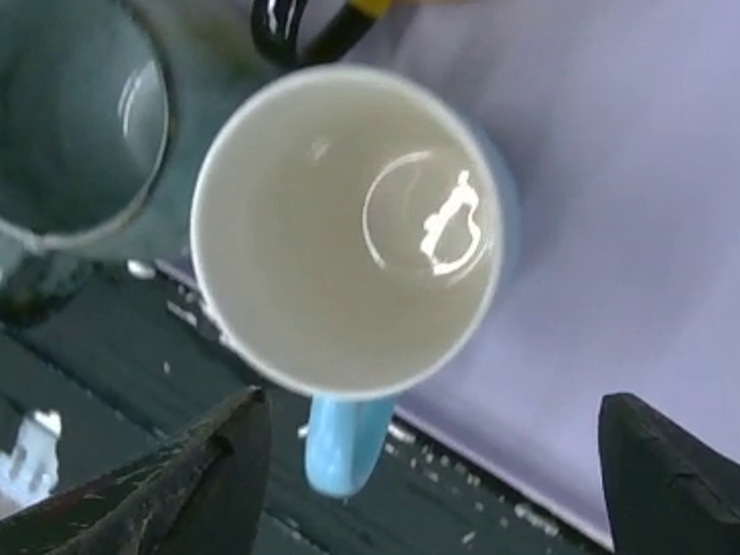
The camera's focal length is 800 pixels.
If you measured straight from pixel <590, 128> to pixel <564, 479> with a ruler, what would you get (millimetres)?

Around 131 millimeters.

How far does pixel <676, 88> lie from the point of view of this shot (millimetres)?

About 267 millimeters from the camera.

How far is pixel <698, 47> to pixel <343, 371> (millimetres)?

roughly 167 millimeters

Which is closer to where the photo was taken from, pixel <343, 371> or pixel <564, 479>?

Pixel <343, 371> sits closer.

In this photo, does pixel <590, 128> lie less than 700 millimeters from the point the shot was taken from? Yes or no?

Yes

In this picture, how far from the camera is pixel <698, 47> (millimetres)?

About 263 millimeters.

